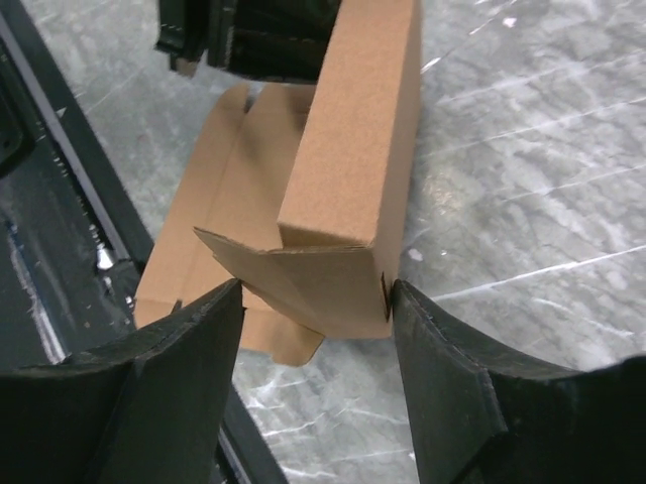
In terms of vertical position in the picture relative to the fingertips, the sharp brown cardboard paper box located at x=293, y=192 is further up.
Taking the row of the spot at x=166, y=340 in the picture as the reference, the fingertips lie above it.
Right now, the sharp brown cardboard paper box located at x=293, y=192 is 0.054 m from the gripper tips.
